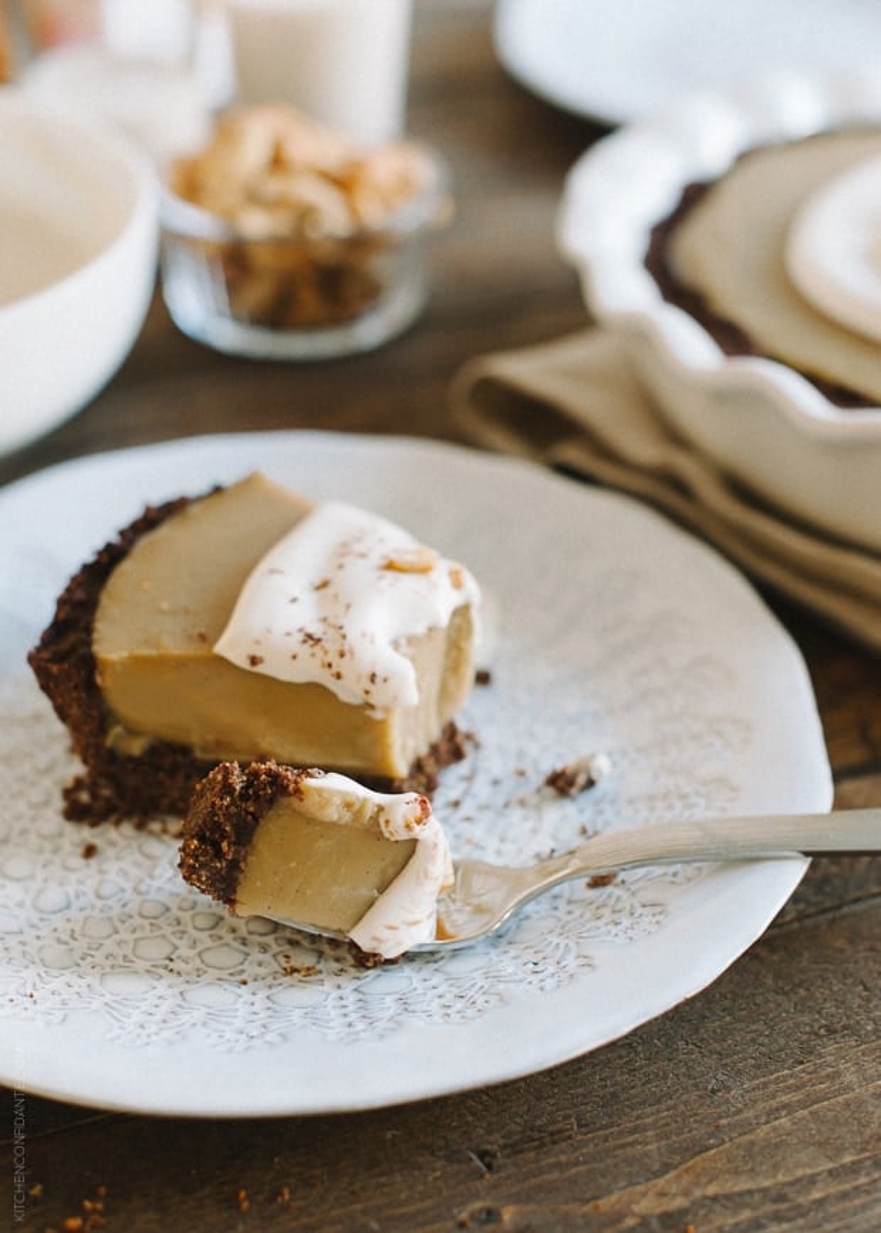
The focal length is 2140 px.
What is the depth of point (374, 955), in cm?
38.0
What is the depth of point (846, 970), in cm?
39.2
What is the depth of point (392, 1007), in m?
0.369
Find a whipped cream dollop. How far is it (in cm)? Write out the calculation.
Pixel: (344, 607)
Edges: (219, 638), (472, 578)
Apparent size = √((472 - 219)² + (638 - 578)²) = 260 px
Actual size ≈ 5.0 cm
Depth = focal length · actual size / apparent size = 2140 · 5.0 / 260 = 41.2 cm
